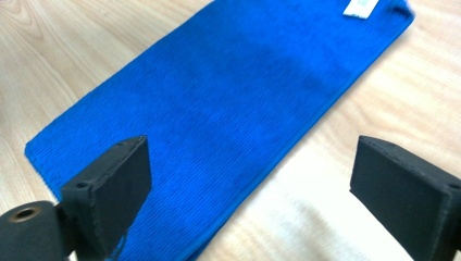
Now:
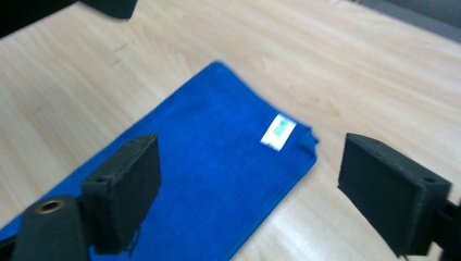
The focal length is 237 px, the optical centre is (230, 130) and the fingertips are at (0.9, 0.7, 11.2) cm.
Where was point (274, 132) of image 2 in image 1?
[358, 2]
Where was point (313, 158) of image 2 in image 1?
[409, 18]
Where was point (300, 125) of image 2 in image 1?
out of view
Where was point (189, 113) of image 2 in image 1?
out of view
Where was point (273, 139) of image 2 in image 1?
[358, 9]
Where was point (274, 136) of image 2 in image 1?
[359, 6]
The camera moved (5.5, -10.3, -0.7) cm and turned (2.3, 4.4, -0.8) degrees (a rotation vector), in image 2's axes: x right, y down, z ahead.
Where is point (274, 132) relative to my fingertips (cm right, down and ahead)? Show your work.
Match in image 1: (358, 2)
Lens distortion: small
Corrected for the turn = (358, 2) rotated by (-2.3, -4.4, 0.8) degrees = (335, 20)
Shift in y = 20 - 132 = -112 px
Pixels from centre = 20 - 130 = -110 px
Depth = (focal length * move down - pixels from centre * move ahead) / shift = (237 * (-10.3) - (-110) * (-0.7)) / (-112) = (-2441.1 - 77) / (-112) = -2518.1 / (-112) = 22.5 cm
Right of the camera = (x - centre x) * depth / focal length = (274 - 230) * 22.5 / 237 = 4.2 cm
Down from the camera = (y - centre y) * depth / focal length = (132 - 130) * 22.5 / 237 = 0.2 cm
From the fingertips = (right, down, depth) - fingertips = (4.2, 0.2, 22.5) - (0.9, 0.7, 11.2) = (3.3, -0.5, 11.3) cm
Between the fingers? no
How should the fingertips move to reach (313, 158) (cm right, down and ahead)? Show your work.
Match in image 1: (409, 18)
Lens distortion: small
Corrected for the turn = (409, 18) rotated by (-2.3, -4.4, 0.8) degrees = (381, 37)
Shift in y = 37 - 158 = -121 px
Pixels from centre = 37 - 130 = -93 px
Depth = (focal length * move down - pixels from centre * move ahead) / shift = (237 * (-10.3) - (-93) * (-0.7)) / (-121) = (-2441.1 - 65.1) / (-121) = -2506.2 / (-121) = 20.7 cm
Right of the camera = (x - centre x) * depth / focal length = (313 - 230) * 20.7 / 237 = 7.2 cm
Down from the camera = (y - centre y) * depth / focal length = (158 - 130) * 20.7 / 237 = 2.4 cm
From the fingertips = (right, down, depth) - fingertips = (7.2, 2.4, 20.7) - (0.9, 0.7, 11.2) = (6.3, 1.7, 9.5) cm
Between the fingers? no
